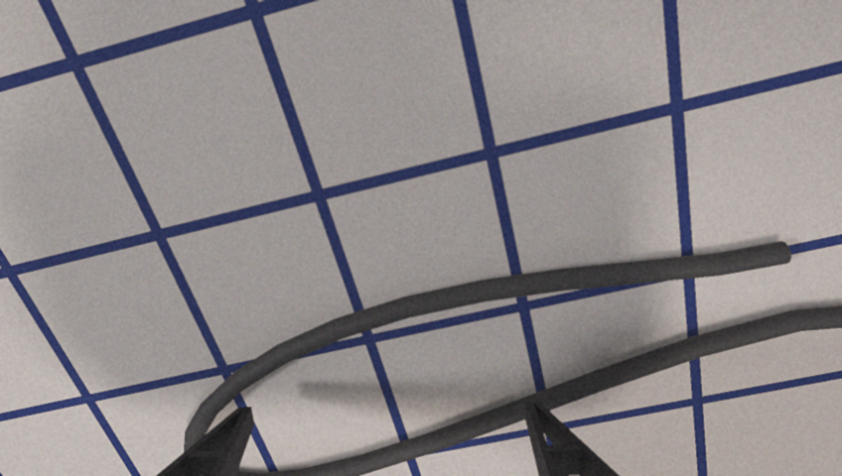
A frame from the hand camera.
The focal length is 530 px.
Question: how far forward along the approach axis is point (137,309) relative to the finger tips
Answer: 10 millimetres.

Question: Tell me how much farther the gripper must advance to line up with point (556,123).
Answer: 9 millimetres.

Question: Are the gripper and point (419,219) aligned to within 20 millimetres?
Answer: No.

